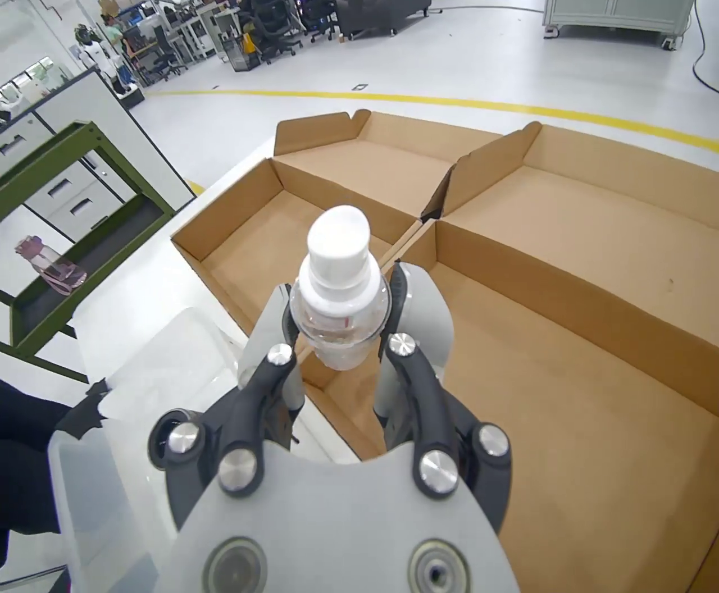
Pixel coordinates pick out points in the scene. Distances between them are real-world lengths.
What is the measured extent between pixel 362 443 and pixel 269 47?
481.2 cm

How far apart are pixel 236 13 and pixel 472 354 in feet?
15.907

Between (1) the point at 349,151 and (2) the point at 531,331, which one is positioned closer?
(2) the point at 531,331

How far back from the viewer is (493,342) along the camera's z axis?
0.257m

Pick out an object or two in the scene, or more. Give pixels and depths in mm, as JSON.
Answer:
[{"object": "small bottle", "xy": [337, 247], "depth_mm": 75}]

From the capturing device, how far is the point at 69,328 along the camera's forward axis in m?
1.082

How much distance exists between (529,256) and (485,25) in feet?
9.999

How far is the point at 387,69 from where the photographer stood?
209.8 cm

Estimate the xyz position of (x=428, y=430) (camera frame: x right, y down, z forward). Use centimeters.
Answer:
(2.0, 3.6, 6.4)

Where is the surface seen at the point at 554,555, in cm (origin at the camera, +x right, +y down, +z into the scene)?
(14.9, 19.4, 16.7)

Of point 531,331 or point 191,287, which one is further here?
point 191,287

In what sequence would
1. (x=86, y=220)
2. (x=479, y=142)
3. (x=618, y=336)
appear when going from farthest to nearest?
(x=86, y=220), (x=479, y=142), (x=618, y=336)

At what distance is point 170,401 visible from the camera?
0.993ft

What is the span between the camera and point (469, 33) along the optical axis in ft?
6.792

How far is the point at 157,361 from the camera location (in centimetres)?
26.9

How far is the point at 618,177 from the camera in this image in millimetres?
291

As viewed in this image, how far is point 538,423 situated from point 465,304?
0.123 metres

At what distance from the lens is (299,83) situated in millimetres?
2543
